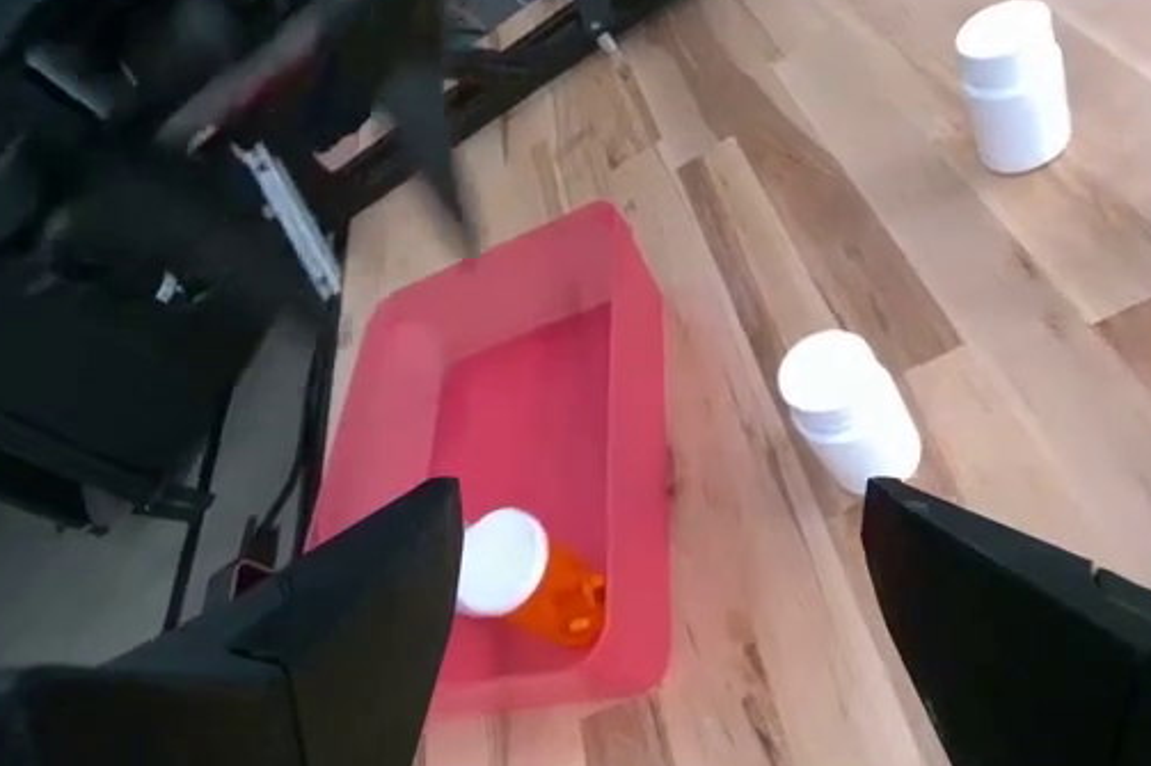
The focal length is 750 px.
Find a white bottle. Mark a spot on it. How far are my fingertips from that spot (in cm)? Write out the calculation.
Where the fingertips would meet: at (675, 506), depth ≈ 10.9 cm
White bottle: at (847, 408), depth ≈ 26.5 cm
Ahead = object depth - fingertip depth = 26.5 - 10.9 = 15.6 cm
Right of the fingertips ≈ 7.6 cm
Down from the fingertips ≈ -0.8 cm
Distance = √(ahead² + right² + down²) = √(15.6² + 7.6² + (-0.8)²) = 17.4 cm
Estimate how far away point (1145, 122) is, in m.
0.338
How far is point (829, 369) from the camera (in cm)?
27.3
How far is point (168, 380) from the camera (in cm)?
246.7
